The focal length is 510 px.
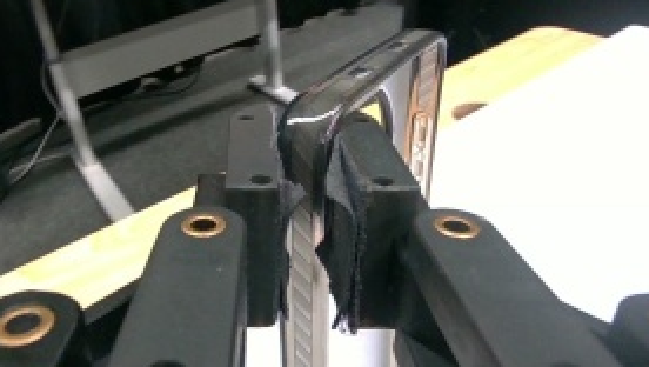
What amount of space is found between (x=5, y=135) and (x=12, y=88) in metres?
0.20

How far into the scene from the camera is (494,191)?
36.9 cm

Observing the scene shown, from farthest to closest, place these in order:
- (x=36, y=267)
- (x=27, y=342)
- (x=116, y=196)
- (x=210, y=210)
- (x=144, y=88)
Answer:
1. (x=144, y=88)
2. (x=116, y=196)
3. (x=36, y=267)
4. (x=210, y=210)
5. (x=27, y=342)

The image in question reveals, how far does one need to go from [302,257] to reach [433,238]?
3.2cm

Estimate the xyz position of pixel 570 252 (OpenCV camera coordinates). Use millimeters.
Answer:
(143, 41, 320)

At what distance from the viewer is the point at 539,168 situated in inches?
15.36

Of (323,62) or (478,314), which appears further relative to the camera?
(323,62)

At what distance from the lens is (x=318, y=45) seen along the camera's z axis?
89.63 inches

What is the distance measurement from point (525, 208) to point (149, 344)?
0.34 metres

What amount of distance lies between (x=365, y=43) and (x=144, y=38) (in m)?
1.04

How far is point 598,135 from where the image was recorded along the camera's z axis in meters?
0.42

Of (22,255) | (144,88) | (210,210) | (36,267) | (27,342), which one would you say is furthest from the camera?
(144,88)

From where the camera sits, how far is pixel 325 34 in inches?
93.78

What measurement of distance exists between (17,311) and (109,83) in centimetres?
166.4

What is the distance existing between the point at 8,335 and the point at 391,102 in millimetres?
118

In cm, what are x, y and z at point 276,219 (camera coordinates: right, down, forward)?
(-0.8, 0.6, 8.5)

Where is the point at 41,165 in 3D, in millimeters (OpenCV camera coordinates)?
(-970, -60, 1641)

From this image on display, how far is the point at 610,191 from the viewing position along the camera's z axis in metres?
0.37

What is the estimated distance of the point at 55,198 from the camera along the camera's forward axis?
4.900ft

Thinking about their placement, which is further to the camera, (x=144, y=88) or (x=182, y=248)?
(x=144, y=88)

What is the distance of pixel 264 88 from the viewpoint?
1.90m

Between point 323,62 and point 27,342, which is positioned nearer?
point 27,342

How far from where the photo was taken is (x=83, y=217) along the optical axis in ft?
4.68
